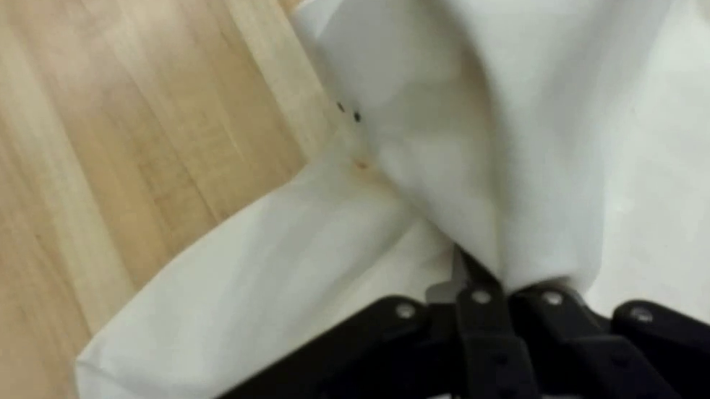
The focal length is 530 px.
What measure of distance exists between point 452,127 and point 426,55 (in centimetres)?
2.1

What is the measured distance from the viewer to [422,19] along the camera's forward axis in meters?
0.146

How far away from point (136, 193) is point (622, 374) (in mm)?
256

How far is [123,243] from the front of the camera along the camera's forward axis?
278mm

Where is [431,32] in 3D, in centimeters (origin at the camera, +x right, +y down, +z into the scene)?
(2.1, -4.6, 14.6)

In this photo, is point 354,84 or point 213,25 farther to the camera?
point 213,25

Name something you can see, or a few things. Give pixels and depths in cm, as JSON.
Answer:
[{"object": "cloth", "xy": [551, 173], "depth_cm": 13.5}]

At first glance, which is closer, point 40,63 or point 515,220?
point 515,220

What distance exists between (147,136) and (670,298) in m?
0.265

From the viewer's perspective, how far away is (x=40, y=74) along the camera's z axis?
1.008 feet

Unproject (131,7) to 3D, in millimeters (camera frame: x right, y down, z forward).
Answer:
(-125, -108, 313)

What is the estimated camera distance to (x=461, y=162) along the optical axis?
0.147 metres

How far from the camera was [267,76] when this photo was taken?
29.6 cm

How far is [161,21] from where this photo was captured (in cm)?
31.0

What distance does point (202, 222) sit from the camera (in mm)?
280

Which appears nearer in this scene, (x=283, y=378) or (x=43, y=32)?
(x=283, y=378)

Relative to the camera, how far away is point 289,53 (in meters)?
0.297

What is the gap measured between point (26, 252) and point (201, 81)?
4.87 inches
